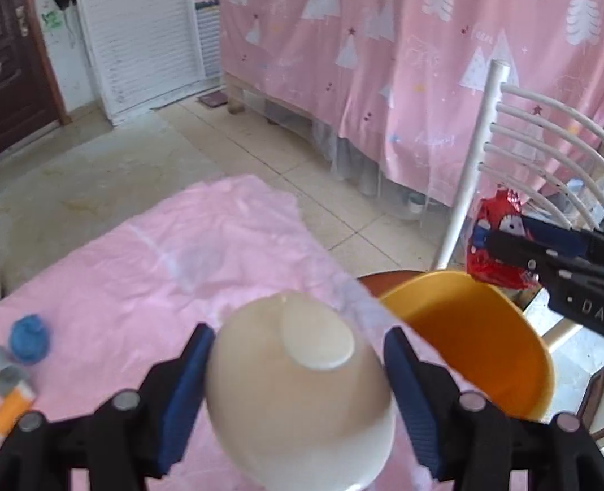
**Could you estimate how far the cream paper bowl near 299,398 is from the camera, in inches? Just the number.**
3.5

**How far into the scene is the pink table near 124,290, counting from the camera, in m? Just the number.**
0.245

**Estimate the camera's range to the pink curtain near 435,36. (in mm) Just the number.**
971

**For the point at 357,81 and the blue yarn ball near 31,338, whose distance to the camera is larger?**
point at 357,81

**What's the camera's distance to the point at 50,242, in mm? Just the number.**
1364

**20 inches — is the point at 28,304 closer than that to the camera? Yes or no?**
yes

